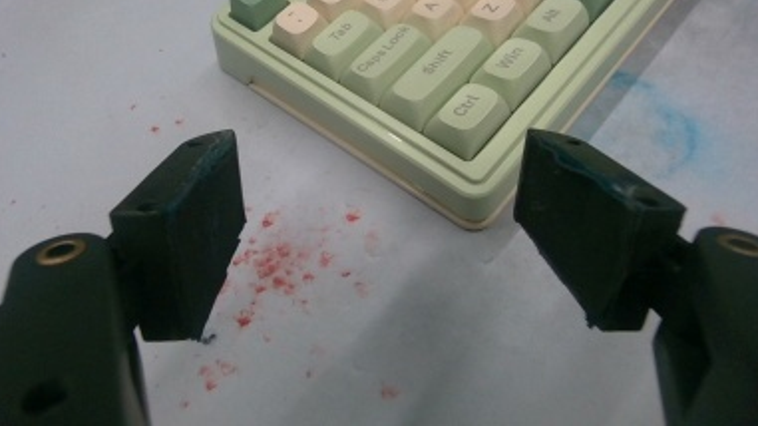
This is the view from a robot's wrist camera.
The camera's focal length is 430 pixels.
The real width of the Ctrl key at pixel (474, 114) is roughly 0.9 inches.
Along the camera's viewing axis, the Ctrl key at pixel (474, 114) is 5.1 inches out.
